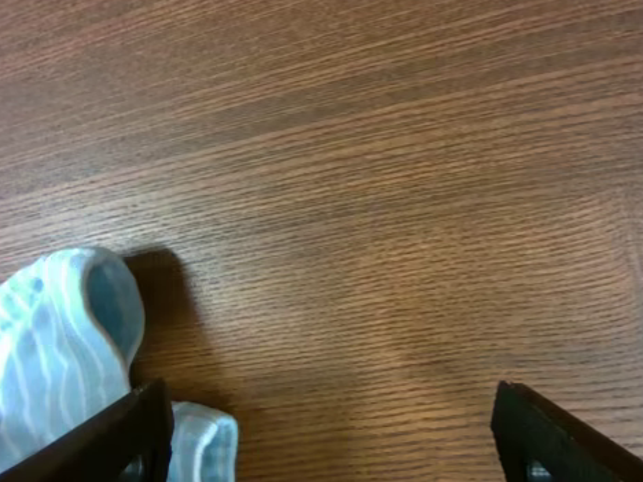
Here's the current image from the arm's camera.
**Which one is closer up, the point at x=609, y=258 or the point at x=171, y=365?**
the point at x=609, y=258

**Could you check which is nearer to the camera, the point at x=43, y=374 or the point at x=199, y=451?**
the point at x=199, y=451

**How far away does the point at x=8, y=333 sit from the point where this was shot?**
~18.9 centimetres

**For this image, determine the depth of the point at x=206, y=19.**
~18.5 centimetres

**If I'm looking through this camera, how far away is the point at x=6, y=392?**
~18.9 centimetres

